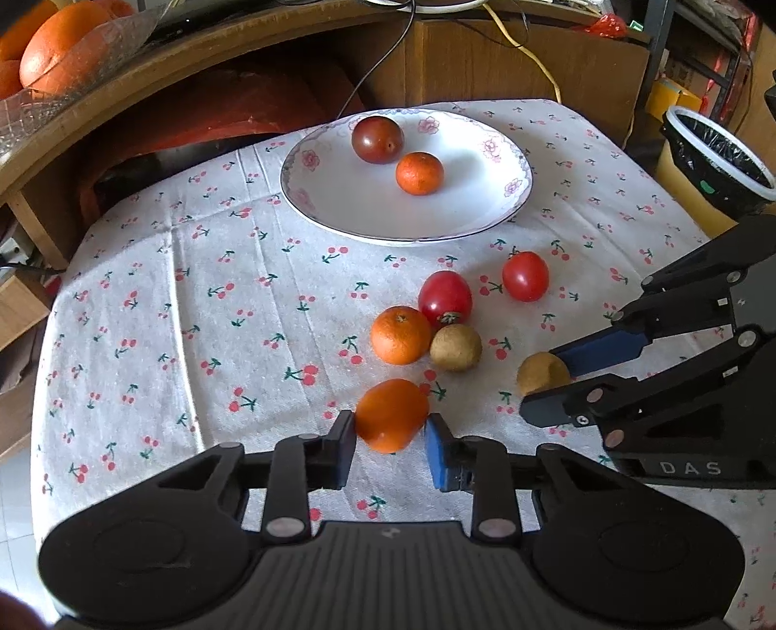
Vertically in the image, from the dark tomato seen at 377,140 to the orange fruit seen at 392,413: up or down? down
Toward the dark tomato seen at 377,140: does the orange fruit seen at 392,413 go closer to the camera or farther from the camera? farther
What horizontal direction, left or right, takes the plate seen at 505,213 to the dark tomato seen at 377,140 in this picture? left
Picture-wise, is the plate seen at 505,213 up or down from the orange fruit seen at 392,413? up
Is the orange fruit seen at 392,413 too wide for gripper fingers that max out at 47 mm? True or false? false
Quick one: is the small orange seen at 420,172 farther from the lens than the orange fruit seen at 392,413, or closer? farther
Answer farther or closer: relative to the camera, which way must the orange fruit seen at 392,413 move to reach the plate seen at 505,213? farther
